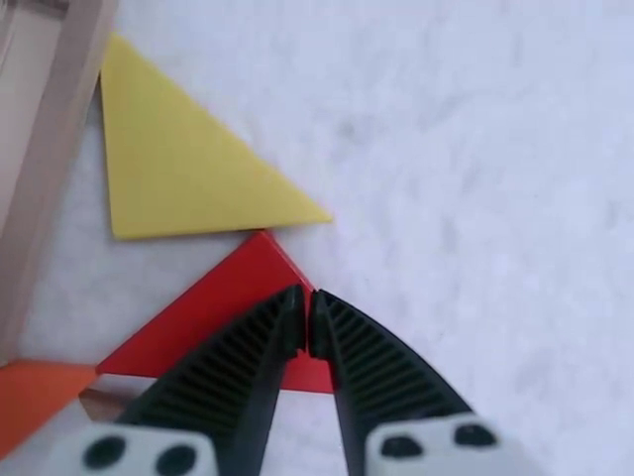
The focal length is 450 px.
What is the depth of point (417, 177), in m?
0.15
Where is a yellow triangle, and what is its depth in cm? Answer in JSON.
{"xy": [183, 178], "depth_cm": 14.1}
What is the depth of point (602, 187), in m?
0.15
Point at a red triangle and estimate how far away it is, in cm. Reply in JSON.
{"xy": [259, 270], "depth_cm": 14.2}
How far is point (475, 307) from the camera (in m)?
0.15
